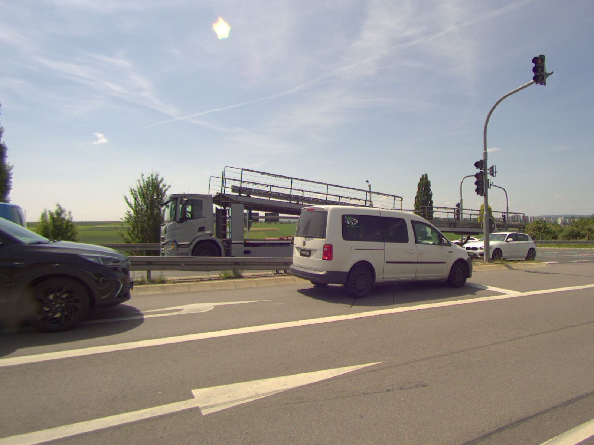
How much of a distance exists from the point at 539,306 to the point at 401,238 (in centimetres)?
285

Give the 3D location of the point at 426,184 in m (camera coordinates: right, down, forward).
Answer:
(20.88, -6.01, 57.80)

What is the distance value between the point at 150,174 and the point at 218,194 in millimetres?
13298

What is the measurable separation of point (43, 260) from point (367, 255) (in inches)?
211

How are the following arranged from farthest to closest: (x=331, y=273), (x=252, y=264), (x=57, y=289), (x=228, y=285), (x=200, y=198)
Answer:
(x=200, y=198)
(x=252, y=264)
(x=228, y=285)
(x=331, y=273)
(x=57, y=289)

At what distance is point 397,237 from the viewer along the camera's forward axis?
788cm

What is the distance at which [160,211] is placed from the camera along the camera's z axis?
1043 inches

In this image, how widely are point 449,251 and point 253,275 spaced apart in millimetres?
4808

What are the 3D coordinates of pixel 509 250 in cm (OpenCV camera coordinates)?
(1031, 131, 1710)

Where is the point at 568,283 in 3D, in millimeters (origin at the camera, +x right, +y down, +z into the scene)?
(6976, 1521, 8940)

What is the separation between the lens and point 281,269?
9.97m

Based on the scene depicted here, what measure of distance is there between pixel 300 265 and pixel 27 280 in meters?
4.55

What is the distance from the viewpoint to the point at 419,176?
58470mm

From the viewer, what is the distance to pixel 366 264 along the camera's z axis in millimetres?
7655

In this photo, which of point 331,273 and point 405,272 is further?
point 405,272

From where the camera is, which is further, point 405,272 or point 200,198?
point 200,198

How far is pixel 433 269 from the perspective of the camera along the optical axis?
8.43 metres

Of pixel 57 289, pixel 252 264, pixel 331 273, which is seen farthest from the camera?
pixel 252 264

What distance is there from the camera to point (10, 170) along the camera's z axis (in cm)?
2126

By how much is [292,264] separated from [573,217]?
64.0m

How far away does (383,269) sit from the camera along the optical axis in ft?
25.3

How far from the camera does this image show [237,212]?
17221 mm
